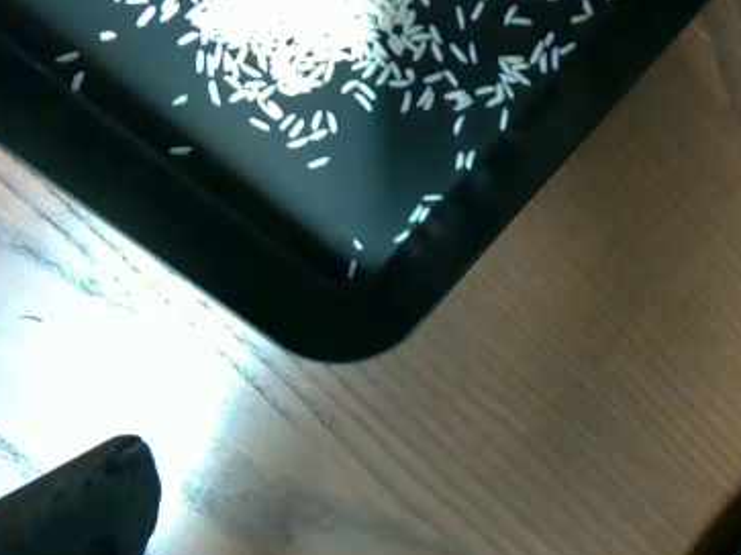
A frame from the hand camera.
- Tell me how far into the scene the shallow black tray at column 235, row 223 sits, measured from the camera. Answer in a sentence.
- Its depth is about 20.2 centimetres.
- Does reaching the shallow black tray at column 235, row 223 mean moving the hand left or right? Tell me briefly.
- left
